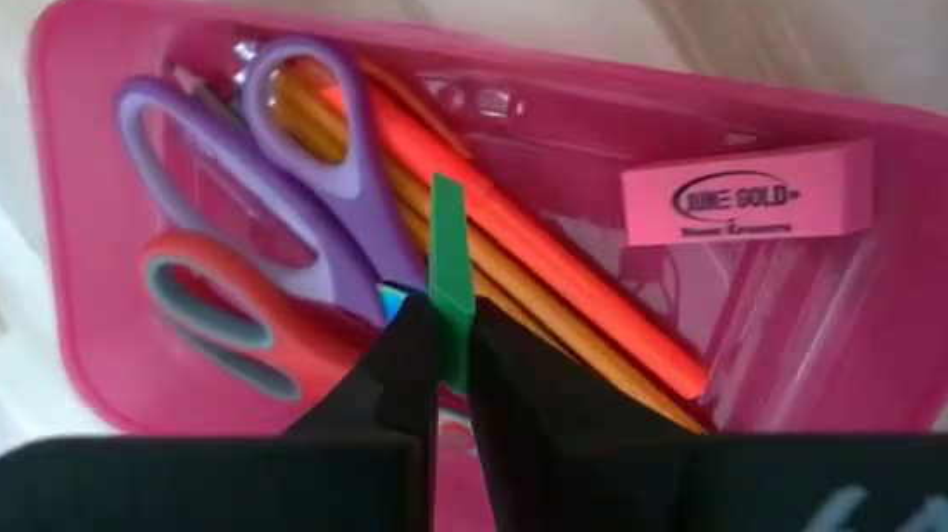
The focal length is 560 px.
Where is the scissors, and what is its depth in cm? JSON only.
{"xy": [280, 349], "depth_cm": 16.5}
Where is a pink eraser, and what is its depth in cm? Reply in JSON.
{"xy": [795, 192], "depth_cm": 12.2}
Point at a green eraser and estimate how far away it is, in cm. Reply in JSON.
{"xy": [453, 297], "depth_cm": 9.7}
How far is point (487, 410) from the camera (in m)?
0.085
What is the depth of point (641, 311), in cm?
14.7
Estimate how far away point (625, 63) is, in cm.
13.5
